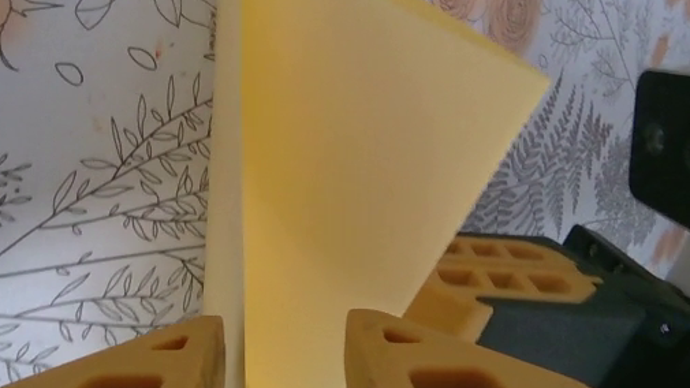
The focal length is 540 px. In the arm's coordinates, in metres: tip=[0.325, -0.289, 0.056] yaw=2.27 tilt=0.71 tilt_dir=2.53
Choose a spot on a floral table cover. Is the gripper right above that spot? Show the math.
Floral table cover: pixel (7, 84)
Going straight down, the gripper lands at: (160, 246)
Error right in the picture ≈ -0.028 m
Error up in the picture ≈ 0.043 m
Picture right, in the arm's axes = (cos(yaw), sin(yaw)) = (cos(2.27), sin(2.27)) = (-0.644, 0.765)
Picture up, in the arm's axes = (-sin(yaw), cos(yaw)) = (-0.765, -0.644)
Move = error right × picture right + error up × picture up = -0.028 × (-0.644, 0.765) + 0.043 × (-0.765, -0.644) = (-0.015, -0.049) m
New position = tip + move = (0.325, -0.289) + (-0.015, -0.049) = (0.310, -0.338) m
Distance to move = √((-0.015)² + (-0.049)²) = 0.051 m
Lined up (within 0.02 m)? 0.051 ≥ 0.02, so no
